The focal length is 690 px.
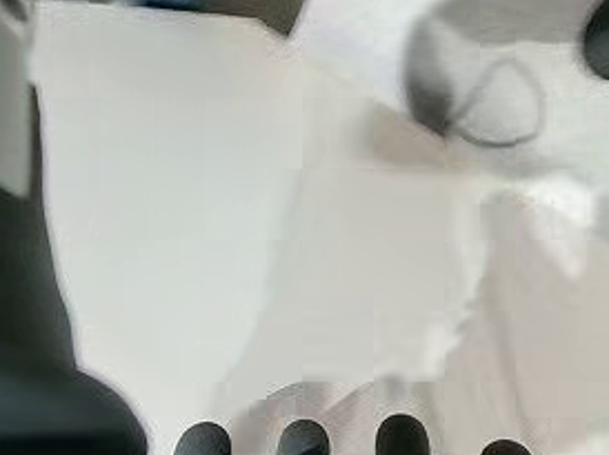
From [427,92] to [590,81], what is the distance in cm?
12.6

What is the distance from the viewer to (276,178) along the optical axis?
1.019 feet

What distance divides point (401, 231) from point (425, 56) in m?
0.306

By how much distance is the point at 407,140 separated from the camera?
18.47 inches

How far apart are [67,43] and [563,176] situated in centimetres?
40.1

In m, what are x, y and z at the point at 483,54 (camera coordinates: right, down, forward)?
(0.144, -0.136, 0.575)

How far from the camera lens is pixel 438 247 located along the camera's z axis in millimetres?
330

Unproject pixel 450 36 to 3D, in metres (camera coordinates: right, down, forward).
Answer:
(0.118, -0.151, 0.582)

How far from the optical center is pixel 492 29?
57.1 centimetres

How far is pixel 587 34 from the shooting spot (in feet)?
1.773

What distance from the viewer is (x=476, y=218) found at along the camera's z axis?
39.3cm

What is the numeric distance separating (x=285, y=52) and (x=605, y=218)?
0.289 m

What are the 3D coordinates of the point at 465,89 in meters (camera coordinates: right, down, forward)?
(0.133, -0.111, 0.585)

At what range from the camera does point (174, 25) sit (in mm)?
441

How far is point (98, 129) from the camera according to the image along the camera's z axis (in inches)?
10.62

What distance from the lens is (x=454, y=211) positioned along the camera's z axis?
0.383m
